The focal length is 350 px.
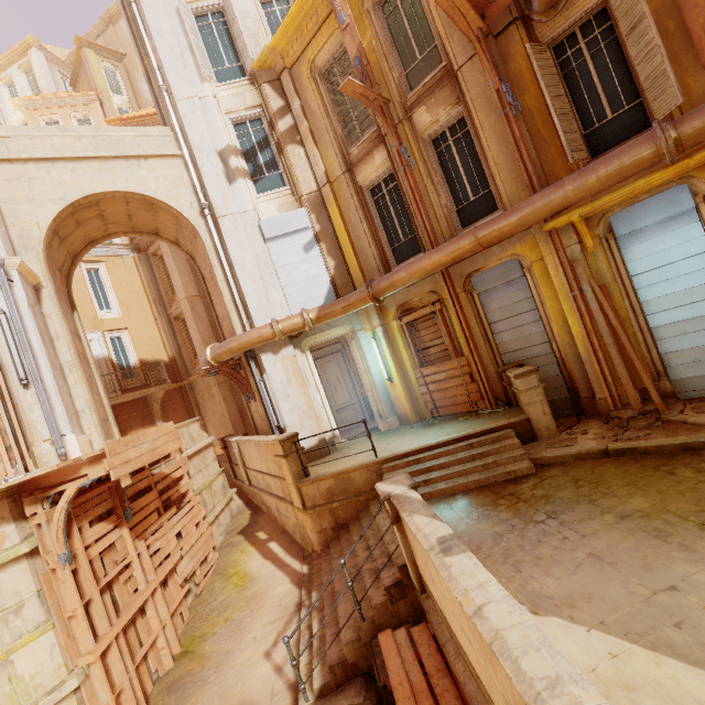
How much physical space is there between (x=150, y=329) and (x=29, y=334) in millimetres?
12943

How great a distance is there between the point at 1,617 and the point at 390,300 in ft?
32.6

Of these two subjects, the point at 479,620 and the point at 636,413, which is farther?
the point at 636,413

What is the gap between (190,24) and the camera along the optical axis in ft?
36.5

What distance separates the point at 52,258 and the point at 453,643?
12.9 m

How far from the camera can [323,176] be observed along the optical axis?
435 inches

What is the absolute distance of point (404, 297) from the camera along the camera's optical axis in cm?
1025

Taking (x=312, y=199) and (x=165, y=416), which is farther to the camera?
(x=165, y=416)

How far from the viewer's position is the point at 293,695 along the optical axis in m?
5.64

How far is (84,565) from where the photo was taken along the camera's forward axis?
19.9 feet

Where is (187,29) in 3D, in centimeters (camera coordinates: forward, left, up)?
(1091, 510, 1001)

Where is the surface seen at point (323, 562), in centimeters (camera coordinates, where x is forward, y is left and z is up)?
(816, 68, -486)

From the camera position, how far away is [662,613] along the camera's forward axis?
10.5ft

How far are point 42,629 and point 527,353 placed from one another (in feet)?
34.4

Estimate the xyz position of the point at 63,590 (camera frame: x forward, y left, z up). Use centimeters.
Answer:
(567, 465, -384)

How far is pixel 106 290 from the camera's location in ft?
62.5

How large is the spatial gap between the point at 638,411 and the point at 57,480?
10462mm

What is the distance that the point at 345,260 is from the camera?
11266 millimetres

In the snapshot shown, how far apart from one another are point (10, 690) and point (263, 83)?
49.2 ft

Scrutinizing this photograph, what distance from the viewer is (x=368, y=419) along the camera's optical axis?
13.6 metres

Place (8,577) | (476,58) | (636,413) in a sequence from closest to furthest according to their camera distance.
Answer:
(8,577)
(636,413)
(476,58)

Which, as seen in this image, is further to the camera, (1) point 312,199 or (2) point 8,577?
(1) point 312,199

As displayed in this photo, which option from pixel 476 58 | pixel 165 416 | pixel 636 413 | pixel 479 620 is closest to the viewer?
pixel 479 620
